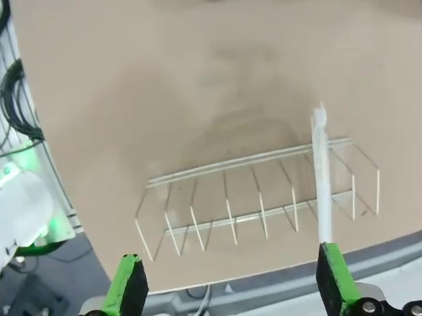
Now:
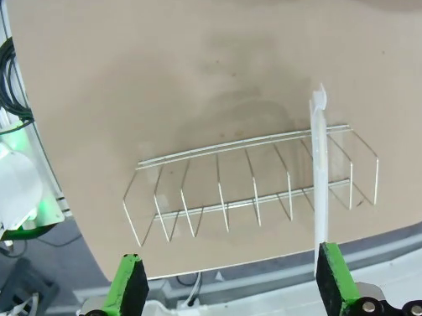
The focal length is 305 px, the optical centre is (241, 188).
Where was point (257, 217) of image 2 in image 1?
[264, 230]
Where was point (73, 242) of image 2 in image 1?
[83, 257]
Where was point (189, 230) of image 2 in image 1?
[199, 244]
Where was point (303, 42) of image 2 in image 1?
[303, 59]
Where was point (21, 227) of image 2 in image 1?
[33, 244]
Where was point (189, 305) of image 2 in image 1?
out of view
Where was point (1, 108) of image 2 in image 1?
[10, 128]
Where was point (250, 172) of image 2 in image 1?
[256, 187]
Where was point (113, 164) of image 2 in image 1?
[124, 182]
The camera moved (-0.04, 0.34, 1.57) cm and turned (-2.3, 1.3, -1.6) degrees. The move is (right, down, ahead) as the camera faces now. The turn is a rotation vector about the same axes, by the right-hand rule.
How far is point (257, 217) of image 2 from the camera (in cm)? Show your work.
In image 1: (264, 230)
Lens distortion: small
With the camera's turn undone = (264, 230) rotated by (2.3, -1.3, 1.6) degrees = (256, 218)
Shift in x = 256 − 257 = -1 px, too small to triangulate
Estimated depth ≈ 46.1 cm
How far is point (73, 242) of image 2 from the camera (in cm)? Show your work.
In image 1: (83, 257)
Lens distortion: too large to triangulate
Estimated depth ≈ 160.2 cm
